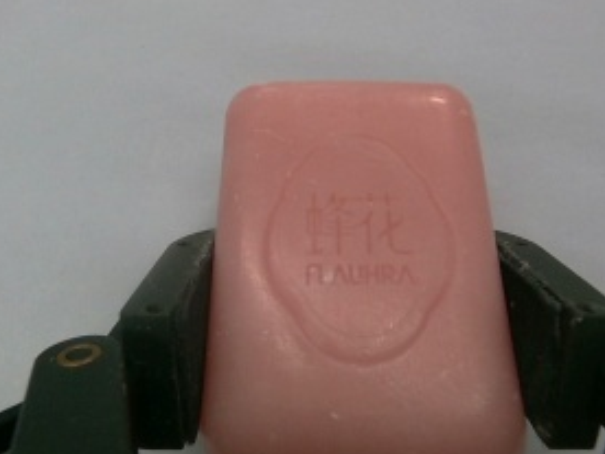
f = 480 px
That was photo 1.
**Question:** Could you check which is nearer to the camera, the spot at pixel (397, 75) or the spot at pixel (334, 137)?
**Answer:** The spot at pixel (334, 137)

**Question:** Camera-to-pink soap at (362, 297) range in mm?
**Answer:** Approximately 73 millimeters

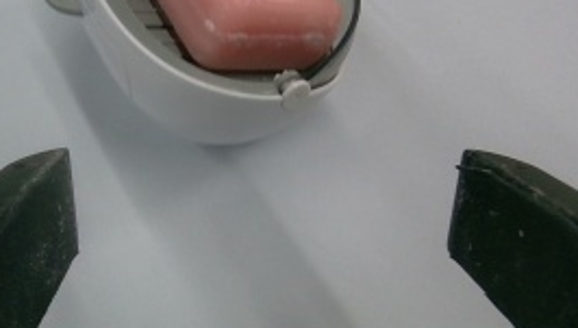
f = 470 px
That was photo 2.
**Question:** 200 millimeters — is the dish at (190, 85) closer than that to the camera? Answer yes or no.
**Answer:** Yes

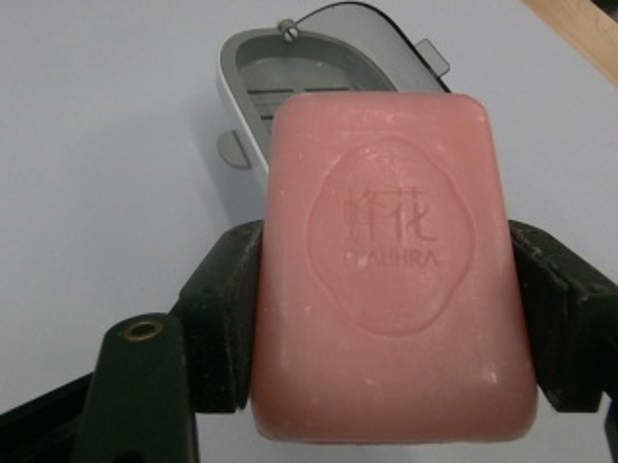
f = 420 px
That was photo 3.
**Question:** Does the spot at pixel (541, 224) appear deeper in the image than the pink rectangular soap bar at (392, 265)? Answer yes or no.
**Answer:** Yes

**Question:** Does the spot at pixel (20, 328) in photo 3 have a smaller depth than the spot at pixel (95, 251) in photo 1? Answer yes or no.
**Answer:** No

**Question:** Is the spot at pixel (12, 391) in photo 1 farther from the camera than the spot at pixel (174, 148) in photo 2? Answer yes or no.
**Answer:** No

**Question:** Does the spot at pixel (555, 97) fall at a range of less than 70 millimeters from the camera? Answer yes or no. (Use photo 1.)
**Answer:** No

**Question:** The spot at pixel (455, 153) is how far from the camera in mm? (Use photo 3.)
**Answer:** Approximately 82 millimeters

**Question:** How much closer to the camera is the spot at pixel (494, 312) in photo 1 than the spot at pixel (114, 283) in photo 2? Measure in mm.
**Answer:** 79 millimeters

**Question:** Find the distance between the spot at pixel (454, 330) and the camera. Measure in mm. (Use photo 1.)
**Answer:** Approximately 71 millimeters

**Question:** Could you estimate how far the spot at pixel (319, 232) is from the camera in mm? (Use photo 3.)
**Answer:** Approximately 79 millimeters

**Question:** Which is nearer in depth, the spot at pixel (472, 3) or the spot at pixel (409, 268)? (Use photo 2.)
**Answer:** The spot at pixel (409, 268)

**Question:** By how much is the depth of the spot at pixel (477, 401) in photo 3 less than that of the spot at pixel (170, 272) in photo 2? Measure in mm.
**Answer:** 91 millimeters

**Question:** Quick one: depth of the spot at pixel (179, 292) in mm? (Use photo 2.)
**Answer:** Approximately 154 millimeters

